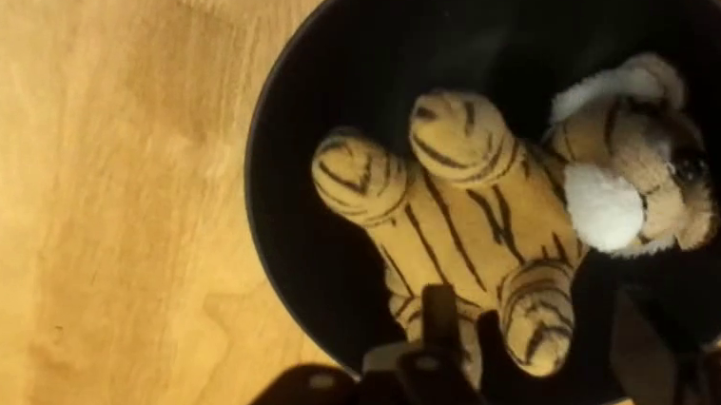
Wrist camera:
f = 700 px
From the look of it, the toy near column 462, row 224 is 21.6 cm from the camera.
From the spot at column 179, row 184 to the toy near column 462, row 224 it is 15.9 cm.
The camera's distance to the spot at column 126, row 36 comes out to 29.9 cm.
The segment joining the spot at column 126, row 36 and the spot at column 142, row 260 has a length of 11.0 cm.
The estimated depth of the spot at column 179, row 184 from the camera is 32.6 cm.
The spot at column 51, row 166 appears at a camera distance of 33.4 cm.
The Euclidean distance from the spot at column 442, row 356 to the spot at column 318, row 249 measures 15.3 cm.
